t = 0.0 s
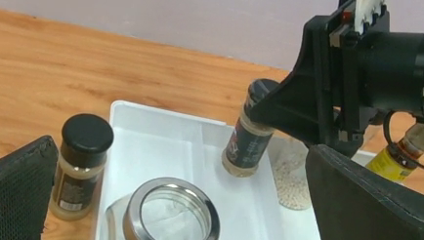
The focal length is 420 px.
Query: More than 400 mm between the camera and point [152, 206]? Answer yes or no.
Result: no
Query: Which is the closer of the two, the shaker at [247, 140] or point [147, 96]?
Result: the shaker at [247, 140]
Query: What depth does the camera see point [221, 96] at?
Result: 601 mm
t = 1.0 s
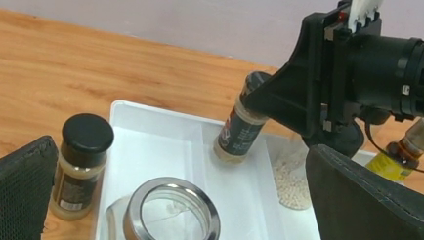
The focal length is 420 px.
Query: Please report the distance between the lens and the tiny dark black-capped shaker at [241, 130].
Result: 434 mm
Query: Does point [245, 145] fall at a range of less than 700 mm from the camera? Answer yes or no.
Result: yes
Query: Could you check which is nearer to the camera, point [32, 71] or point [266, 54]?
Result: point [32, 71]
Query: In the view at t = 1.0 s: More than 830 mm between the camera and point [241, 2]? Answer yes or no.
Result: no
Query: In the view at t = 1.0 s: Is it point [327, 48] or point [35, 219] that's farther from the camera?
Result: point [327, 48]
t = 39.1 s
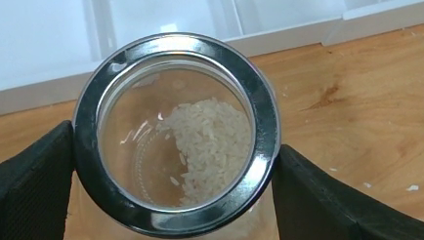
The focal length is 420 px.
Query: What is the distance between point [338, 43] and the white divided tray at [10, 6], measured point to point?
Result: 217 mm
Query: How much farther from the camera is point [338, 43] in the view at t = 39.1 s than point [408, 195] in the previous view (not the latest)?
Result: 172 mm
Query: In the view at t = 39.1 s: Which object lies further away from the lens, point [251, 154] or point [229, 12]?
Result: point [229, 12]
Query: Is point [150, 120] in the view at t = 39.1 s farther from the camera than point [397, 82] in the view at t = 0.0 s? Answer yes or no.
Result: no
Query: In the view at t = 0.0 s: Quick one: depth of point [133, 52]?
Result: 595 mm
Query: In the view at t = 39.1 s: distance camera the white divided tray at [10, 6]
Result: 269 mm
